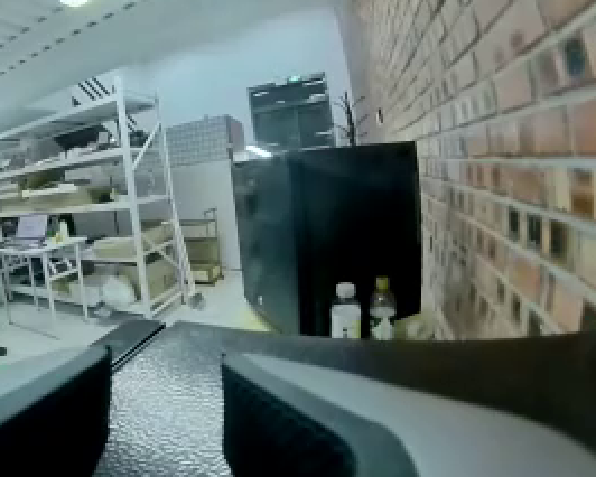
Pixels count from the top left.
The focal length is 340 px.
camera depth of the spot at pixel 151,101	8.5 feet
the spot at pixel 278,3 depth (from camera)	8.1 feet
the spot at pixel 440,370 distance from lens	0.7 feet
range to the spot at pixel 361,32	7.5 feet
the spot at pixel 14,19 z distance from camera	6.4 feet
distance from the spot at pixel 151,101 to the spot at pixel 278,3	4.6 feet
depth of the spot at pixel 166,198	9.0 feet
